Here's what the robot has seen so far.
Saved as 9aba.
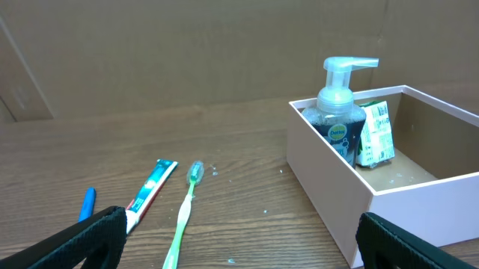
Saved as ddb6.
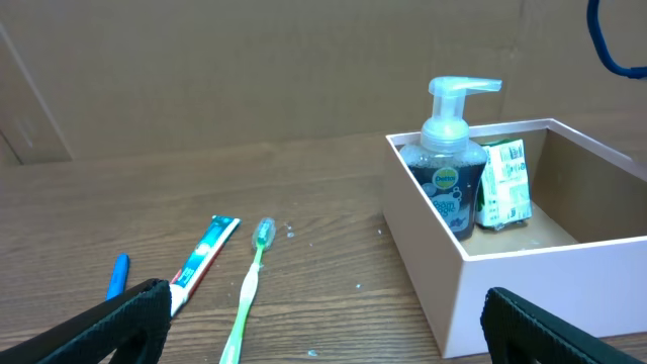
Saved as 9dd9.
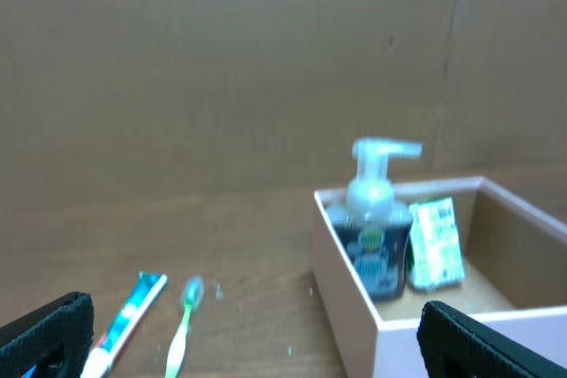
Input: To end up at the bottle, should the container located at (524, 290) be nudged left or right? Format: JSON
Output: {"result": "left"}
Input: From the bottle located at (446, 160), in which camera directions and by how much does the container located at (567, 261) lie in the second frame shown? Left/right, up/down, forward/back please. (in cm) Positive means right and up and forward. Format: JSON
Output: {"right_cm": 3.4, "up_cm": -6.7, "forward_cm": -10.6}
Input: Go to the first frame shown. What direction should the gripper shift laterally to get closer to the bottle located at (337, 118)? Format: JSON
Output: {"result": "right"}
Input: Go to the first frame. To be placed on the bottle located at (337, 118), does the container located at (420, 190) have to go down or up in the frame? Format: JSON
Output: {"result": "up"}
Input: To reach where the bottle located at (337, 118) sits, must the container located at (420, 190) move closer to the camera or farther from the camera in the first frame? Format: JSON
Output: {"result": "farther"}
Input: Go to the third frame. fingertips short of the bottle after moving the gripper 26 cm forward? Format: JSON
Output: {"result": false}
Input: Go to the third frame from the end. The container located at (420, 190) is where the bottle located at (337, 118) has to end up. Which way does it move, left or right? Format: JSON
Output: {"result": "right"}
